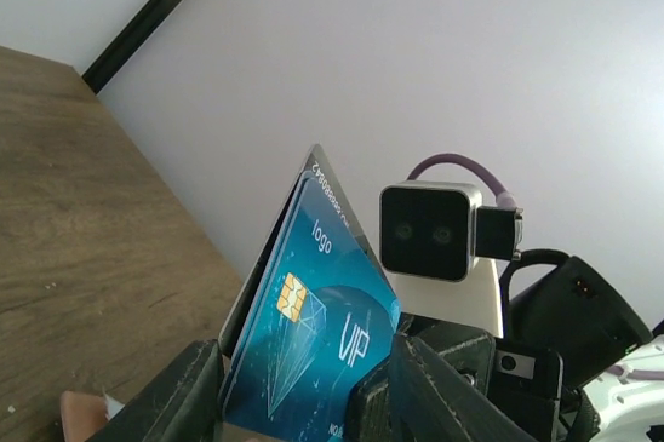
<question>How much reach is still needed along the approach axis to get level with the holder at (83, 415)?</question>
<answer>Looks like 0.178m.</answer>
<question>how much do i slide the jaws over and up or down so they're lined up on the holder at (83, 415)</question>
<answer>0.167m to the left and 0.228m down, roughly.</answer>
